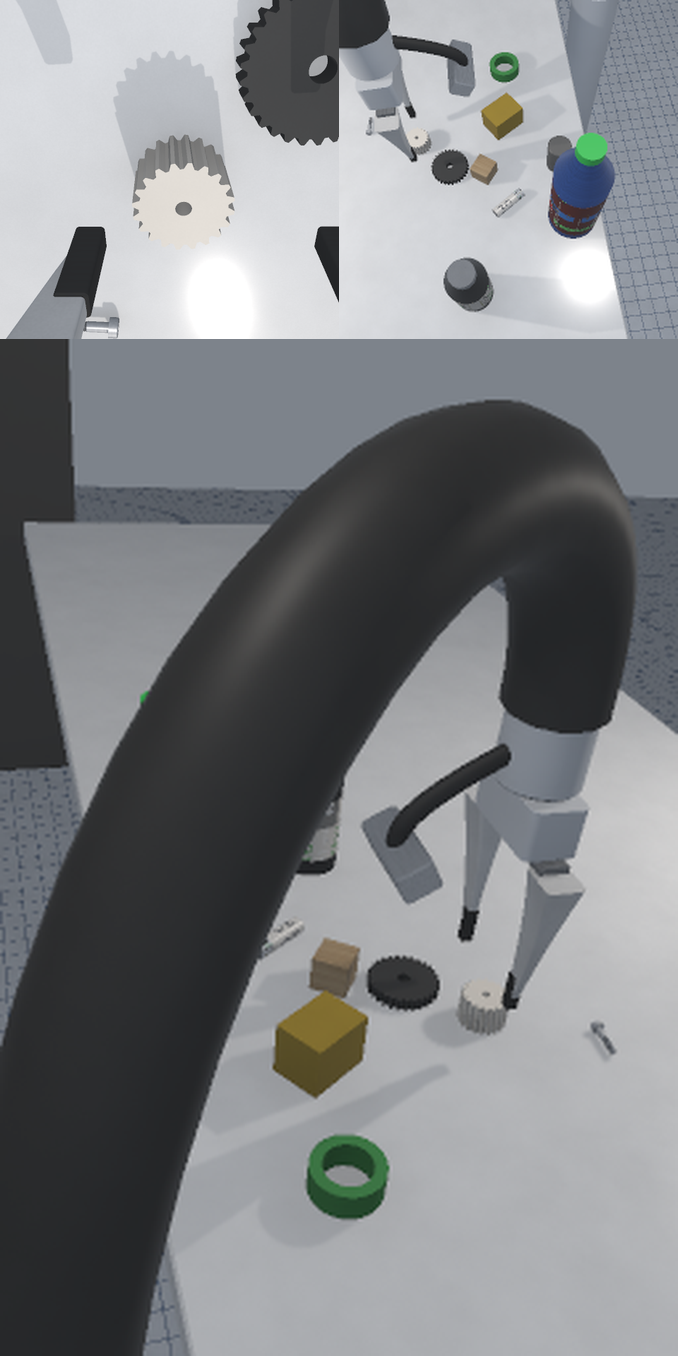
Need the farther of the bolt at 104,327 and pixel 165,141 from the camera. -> The bolt at 104,327
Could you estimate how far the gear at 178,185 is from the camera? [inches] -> 5.6 in
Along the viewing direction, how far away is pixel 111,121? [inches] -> 6.1 in
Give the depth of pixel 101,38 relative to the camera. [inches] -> 5.6 in
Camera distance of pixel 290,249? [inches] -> 7.3 in
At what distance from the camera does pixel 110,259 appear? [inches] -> 7.4 in
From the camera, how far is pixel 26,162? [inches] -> 6.4 in
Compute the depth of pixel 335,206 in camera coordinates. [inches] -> 6.9 in
